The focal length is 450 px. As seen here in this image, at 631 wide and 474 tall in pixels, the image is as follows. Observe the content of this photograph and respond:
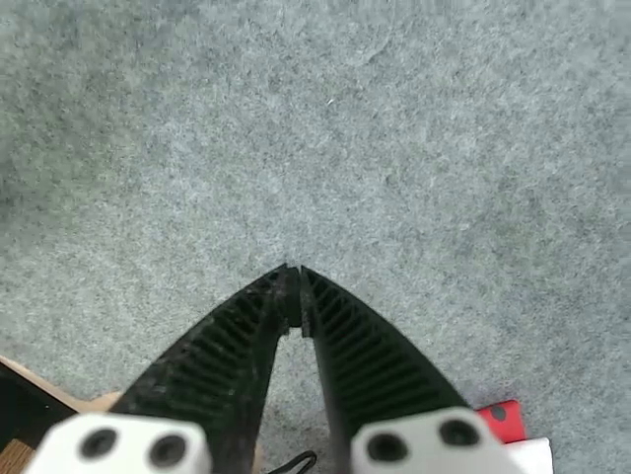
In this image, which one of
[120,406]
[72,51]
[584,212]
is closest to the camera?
[120,406]

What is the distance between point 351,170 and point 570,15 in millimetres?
142

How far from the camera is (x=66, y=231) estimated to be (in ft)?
0.855

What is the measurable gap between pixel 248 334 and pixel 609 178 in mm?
253

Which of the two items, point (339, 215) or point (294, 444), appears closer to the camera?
point (339, 215)

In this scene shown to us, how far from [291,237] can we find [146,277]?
0.299 feet

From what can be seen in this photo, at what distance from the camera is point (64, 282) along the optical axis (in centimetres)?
26.9

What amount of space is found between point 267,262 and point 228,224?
0.033m

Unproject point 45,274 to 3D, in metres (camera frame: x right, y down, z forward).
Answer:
(-0.157, 0.026, 0.267)

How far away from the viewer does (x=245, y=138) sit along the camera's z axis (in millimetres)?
250

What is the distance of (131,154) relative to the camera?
0.821 ft

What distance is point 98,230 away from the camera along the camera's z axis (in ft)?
0.858

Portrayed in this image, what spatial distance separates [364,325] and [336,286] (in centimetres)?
2.0

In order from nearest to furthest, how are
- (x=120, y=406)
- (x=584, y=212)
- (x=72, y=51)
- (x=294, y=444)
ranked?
(x=120, y=406), (x=72, y=51), (x=584, y=212), (x=294, y=444)

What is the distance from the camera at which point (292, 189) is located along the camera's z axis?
259 millimetres

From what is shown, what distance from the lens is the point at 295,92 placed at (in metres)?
0.244

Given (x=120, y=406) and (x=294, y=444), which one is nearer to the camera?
(x=120, y=406)

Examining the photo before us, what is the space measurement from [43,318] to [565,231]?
0.322 meters

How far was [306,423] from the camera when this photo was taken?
0.991 feet

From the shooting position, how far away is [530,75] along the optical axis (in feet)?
0.808

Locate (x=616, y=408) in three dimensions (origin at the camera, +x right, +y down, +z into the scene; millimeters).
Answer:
(212, 123, 309)

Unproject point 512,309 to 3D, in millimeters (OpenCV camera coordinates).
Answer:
(128, 50, 284)
